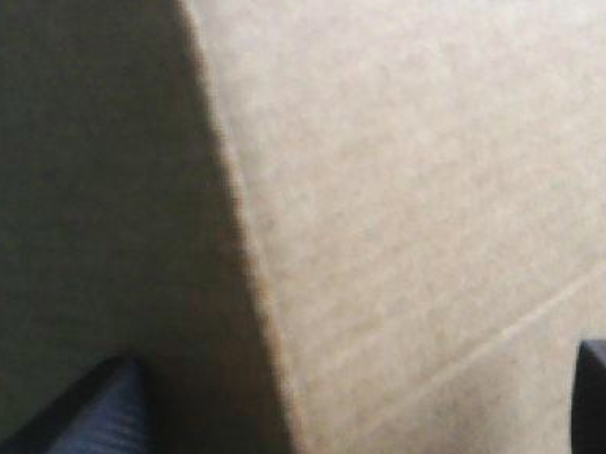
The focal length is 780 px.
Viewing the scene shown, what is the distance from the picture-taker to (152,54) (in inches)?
3.86

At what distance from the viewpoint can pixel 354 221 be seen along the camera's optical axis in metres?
0.11

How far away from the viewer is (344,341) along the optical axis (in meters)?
0.11

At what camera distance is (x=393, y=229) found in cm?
11.8

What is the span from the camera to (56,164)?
0.12 metres

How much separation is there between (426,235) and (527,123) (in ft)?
0.11

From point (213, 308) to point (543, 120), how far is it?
0.07m

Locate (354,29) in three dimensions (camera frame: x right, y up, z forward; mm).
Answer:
(7, 28, 111)

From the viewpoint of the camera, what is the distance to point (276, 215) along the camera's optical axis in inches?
4.08

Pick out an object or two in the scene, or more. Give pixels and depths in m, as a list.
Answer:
- board (374, 177): 0.115 m

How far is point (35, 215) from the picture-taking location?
0.12 m

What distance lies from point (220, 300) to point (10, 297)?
4.9 cm

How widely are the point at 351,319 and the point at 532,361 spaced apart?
0.05 metres

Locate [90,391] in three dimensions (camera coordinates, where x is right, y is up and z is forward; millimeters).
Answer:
(-28, -21, 105)

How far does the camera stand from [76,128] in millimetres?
111

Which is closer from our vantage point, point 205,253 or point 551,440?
point 205,253
